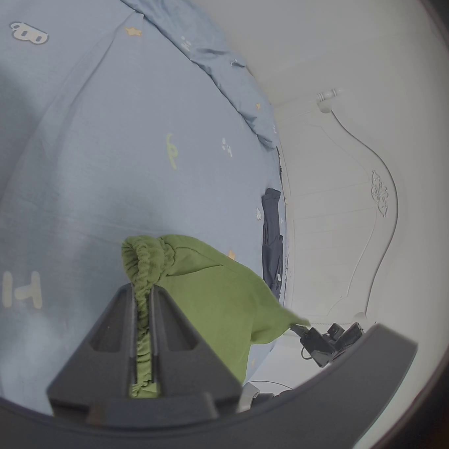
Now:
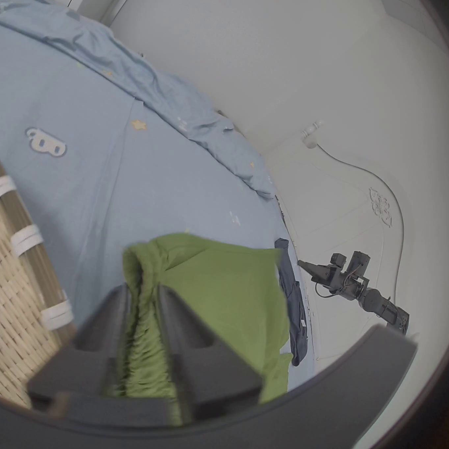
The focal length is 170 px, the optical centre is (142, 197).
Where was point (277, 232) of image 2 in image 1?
[271, 182]
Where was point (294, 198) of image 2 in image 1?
[295, 157]
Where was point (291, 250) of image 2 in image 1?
[281, 204]
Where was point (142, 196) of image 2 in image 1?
[123, 89]
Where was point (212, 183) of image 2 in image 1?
[208, 106]
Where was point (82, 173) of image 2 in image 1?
[60, 58]
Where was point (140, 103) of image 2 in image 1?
[140, 15]
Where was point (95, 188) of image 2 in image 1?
[71, 72]
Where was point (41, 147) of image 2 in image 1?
[23, 36]
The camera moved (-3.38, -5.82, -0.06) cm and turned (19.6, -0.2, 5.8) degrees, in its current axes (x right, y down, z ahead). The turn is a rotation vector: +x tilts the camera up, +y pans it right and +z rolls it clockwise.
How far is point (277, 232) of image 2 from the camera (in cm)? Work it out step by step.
Match in image 1: (271, 182)
Lens distortion: too large to triangulate
Depth ≈ 60.3 cm
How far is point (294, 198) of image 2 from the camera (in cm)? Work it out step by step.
Match in image 1: (295, 157)
Lens distortion: too large to triangulate
Depth ≈ 84.5 cm
